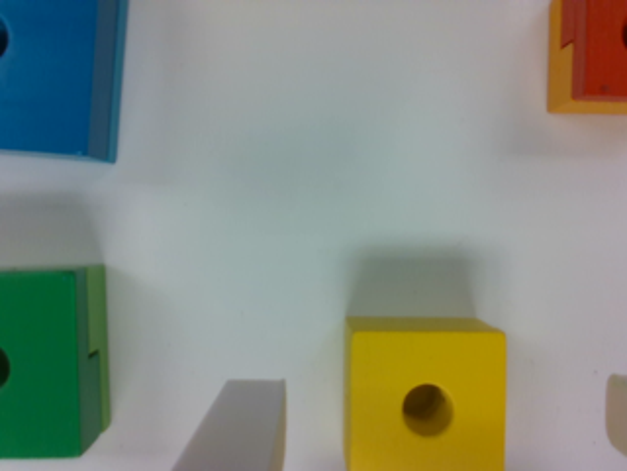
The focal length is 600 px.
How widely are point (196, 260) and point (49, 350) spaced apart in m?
0.057

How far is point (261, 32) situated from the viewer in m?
0.219

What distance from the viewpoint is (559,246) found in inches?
8.74

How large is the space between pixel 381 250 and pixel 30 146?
12.3cm

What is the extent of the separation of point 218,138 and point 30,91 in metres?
0.062

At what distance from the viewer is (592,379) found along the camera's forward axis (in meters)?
0.224

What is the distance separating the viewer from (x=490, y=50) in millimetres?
220

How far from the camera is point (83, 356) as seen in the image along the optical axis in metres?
0.195

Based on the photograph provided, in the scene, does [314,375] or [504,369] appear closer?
[504,369]

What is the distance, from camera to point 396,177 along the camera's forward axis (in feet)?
0.723

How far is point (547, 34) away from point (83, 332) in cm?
19.2

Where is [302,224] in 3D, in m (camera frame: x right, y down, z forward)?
(-0.005, -0.003, 0.221)

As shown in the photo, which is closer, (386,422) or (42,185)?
(386,422)

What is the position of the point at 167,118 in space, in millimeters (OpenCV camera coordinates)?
(-54, -42, 219)

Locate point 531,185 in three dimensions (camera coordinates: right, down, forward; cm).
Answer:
(7.9, -1.8, 22.1)

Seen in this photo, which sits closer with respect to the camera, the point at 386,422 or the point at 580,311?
the point at 386,422

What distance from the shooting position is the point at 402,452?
193 millimetres

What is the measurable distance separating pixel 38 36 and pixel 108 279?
8.5 centimetres

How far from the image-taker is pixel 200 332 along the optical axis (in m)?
0.221

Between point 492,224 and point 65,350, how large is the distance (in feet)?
0.500

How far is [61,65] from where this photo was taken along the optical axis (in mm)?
190
